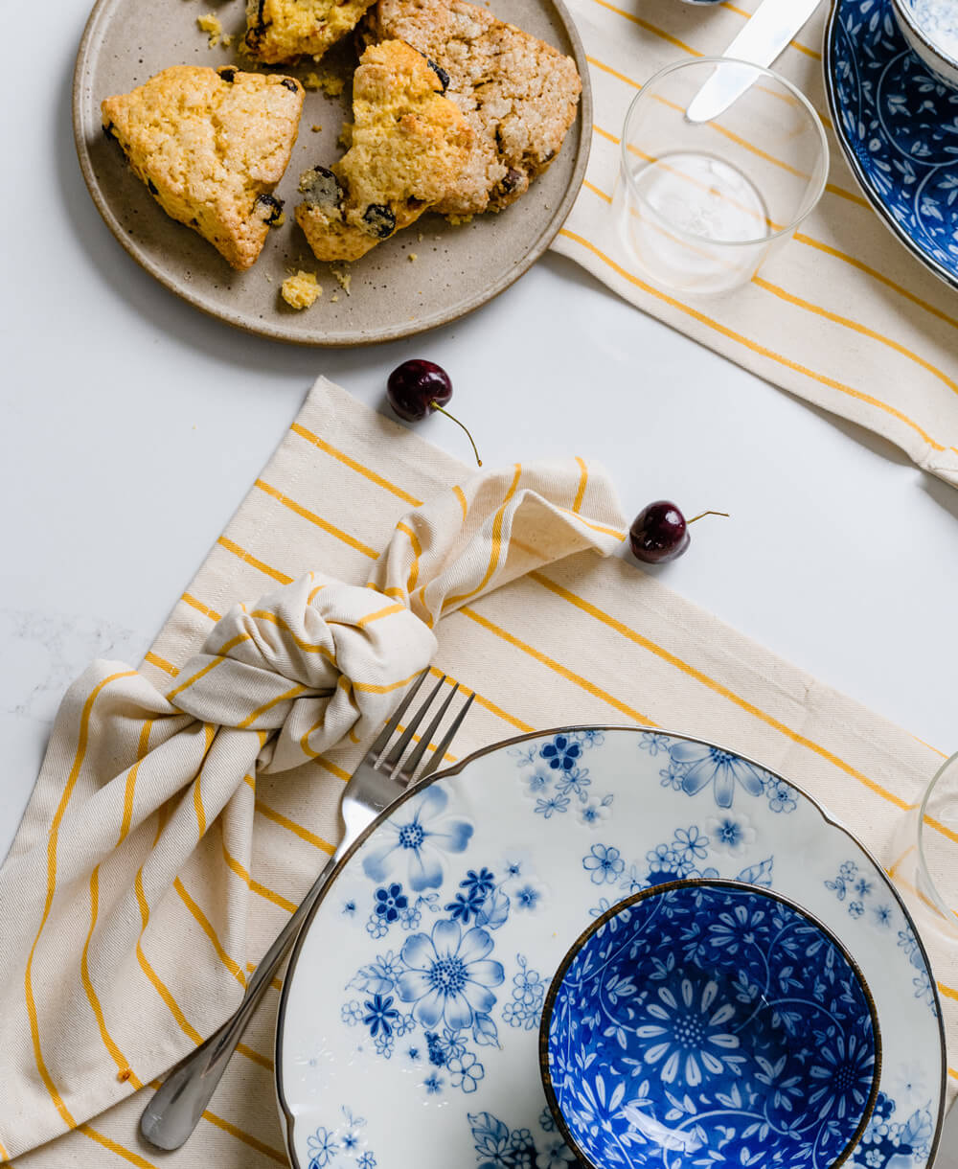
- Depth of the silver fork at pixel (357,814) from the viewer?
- roughly 57 centimetres
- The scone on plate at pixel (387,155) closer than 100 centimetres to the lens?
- yes
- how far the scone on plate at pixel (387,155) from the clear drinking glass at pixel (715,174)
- roughly 13 centimetres
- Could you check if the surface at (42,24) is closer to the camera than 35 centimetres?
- no
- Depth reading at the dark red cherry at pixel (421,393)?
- roughly 58 centimetres
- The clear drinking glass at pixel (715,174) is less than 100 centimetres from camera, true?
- yes
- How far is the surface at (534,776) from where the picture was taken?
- roughly 54 centimetres
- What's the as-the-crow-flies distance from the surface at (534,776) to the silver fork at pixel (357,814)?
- roughly 6 centimetres
